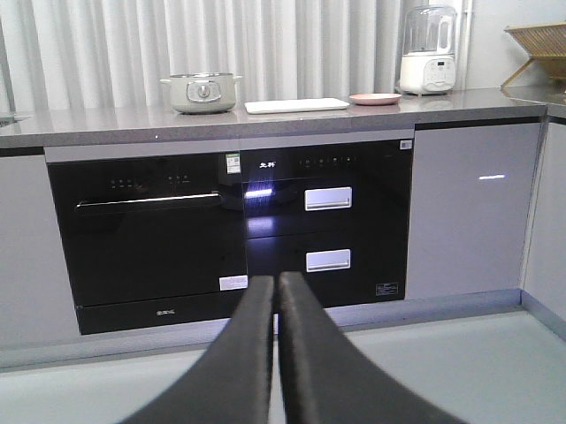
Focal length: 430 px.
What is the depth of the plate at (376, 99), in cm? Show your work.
Actual size: about 17.4 cm
Endpoints: (350, 99), (398, 99)
Size in pixels = 398 - 350 = 48 px
Depth = focal length * actual size / size in pixels = 430 * 17.4 / 48 = 155.9 cm
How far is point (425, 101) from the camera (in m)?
1.68
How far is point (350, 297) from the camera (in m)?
1.62
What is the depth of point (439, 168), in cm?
149.7
